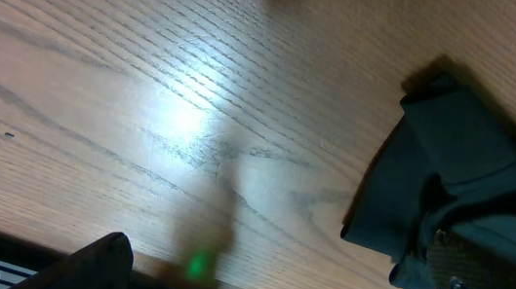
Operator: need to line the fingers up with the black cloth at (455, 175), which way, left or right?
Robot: right
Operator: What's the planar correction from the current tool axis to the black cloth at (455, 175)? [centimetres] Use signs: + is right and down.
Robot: (11.3, 4.0)
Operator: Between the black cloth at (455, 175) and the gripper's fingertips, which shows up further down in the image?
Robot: the gripper's fingertips
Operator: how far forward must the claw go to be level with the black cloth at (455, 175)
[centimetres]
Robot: 10.0
